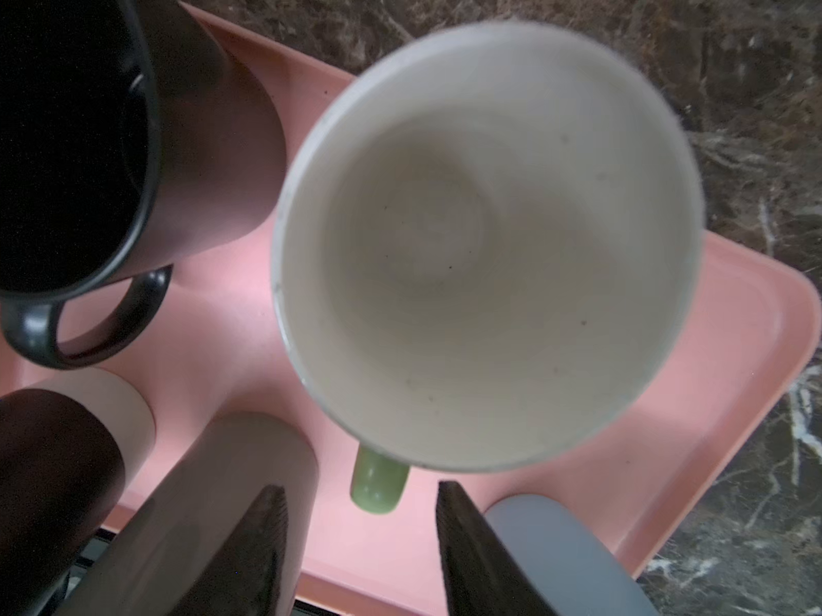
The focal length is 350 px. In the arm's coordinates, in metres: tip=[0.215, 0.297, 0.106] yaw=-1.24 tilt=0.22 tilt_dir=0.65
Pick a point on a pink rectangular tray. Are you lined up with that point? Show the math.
Pink rectangular tray: pixel (206, 360)
Where the gripper would land: (363, 499)
Error right in the picture ≈ -0.094 m
Error up in the picture ≈ -0.004 m
Picture right, in the arm's axes = (cos(yaw), sin(yaw)) = (cos(-1.24), sin(-1.24)) = (0.325, -0.946)
Picture up, in the arm's axes = (-sin(yaw), cos(yaw)) = (0.946, 0.325)
Move = error right × picture right + error up × picture up = -0.094 × (0.325, -0.946) + (-0.004) × (0.946, 0.325) = (-0.034, 0.088) m
Target = tip + move = (0.215, 0.297) + (-0.034, 0.088) = (0.181, 0.385) m
Length of the move = √((-0.034)² + 0.088²) = 0.094 m
Lined up (within 0.02 m)? 0.094 ≥ 0.02, so no
